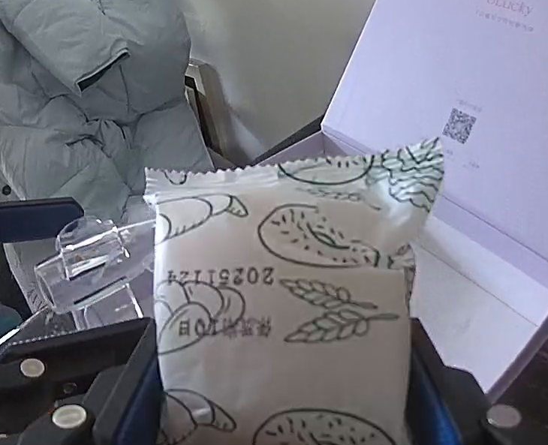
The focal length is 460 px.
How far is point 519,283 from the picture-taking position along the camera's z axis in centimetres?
25.7

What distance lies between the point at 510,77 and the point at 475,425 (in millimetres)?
242

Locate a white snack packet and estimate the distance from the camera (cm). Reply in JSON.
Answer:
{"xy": [289, 287], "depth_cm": 9.6}

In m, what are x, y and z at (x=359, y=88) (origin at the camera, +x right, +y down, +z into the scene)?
(0.064, -0.101, 0.336)

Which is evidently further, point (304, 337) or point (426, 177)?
point (426, 177)

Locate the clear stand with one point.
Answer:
(86, 257)

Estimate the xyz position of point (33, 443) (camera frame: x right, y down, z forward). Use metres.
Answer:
(-0.043, 0.040, 0.068)

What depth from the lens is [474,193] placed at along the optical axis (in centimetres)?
26.6

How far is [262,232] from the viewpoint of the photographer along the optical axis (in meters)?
0.103

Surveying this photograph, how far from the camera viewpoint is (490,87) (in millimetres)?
259

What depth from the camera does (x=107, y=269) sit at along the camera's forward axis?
0.165 meters

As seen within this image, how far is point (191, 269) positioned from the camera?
0.334ft

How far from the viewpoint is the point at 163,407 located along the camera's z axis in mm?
91

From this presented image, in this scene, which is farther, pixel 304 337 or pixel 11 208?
pixel 11 208

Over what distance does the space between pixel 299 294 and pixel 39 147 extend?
0.698 meters

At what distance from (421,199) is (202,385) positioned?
0.072 meters

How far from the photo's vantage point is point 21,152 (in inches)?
25.37

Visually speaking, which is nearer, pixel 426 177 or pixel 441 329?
pixel 426 177

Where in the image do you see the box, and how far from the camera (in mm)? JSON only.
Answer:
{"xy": [514, 62], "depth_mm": 247}
